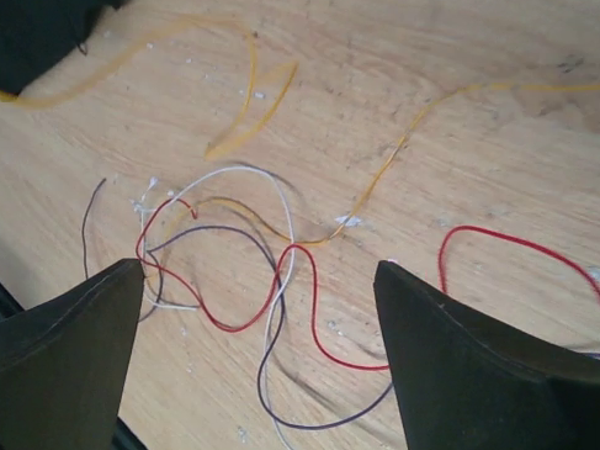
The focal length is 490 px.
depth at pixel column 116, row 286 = 121 mm
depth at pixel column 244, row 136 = 329 mm
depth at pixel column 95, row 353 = 107 mm
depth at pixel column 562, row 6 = 217 mm
